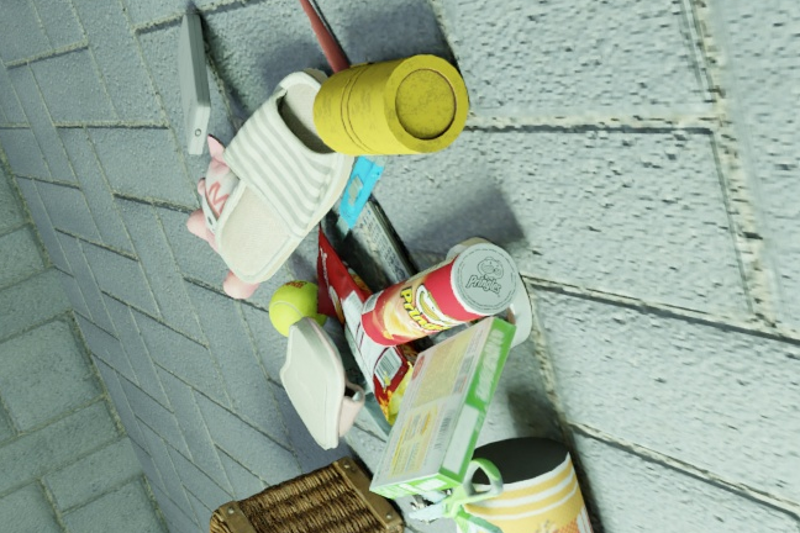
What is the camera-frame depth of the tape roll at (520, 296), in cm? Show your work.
Edges: (461, 241), (530, 334)
Actual size across the view ≈ 9.2 cm
Apparent size = sqrt((530 - 461)^2 + (334 - 241)^2) = 116 px
Focal length ≈ 1130 px
Distance = focal length * actual size / apparent size = 1130 * 9.2 / 116 = 89.6 cm
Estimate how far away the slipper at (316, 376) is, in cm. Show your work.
Edges: (289, 327), (350, 429)
Actual size across the view ≈ 12.6 cm
Apparent size = sqrt((350 - 289)^2 + (429 - 327)^2) = 119 px
Distance = focal length * actual size / apparent size = 1130 * 12.6 / 119 = 119.6 cm
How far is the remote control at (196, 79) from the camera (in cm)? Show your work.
Edges: (188, 1), (200, 155)
Actual size across the view ≈ 16.5 cm
Apparent size = sqrt((200 - 188)^2 + (155 - 1)^2) = 154 px
Distance = focal length * actual size / apparent size = 1130 * 16.5 / 154 = 121.1 cm
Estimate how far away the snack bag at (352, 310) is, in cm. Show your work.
Edges: (321, 226), (389, 427)
Actual size across the view ≈ 20.8 cm
Apparent size = sqrt((389 - 321)^2 + (427 - 226)^2) = 212 px
Distance = focal length * actual size / apparent size = 1130 * 20.8 / 212 = 110.9 cm
